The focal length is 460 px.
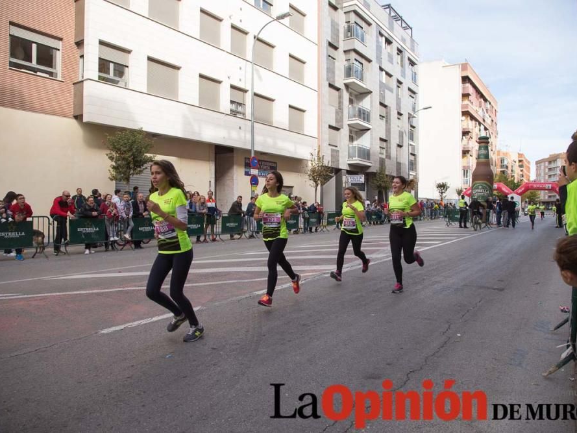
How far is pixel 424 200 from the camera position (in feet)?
172

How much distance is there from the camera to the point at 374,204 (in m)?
34.5

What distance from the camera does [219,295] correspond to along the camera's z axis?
688cm

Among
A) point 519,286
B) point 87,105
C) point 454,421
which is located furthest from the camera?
point 87,105

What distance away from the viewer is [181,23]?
23.3 m

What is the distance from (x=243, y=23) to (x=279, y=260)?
78.8 ft

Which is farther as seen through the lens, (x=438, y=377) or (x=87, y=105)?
(x=87, y=105)

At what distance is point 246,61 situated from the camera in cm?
2719

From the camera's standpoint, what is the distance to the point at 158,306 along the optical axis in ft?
20.2

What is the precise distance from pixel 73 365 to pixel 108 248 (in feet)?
36.0

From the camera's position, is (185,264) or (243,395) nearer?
(243,395)

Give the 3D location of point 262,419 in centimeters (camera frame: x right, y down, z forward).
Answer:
(-17, 132, 302)

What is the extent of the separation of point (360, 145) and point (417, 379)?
3621 centimetres

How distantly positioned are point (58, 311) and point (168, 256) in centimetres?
227

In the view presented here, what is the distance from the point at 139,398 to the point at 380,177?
3838cm

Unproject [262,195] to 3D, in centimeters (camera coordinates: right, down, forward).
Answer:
(-36, -29, 650)

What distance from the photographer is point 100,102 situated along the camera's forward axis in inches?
746

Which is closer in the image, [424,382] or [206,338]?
[424,382]

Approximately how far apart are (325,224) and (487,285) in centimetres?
1740

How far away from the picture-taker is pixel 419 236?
18857mm

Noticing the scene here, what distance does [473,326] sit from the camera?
17.2 feet

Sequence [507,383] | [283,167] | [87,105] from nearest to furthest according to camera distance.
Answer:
[507,383]
[87,105]
[283,167]

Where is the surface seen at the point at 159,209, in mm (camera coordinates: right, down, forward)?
(-1202, -66, 4316)
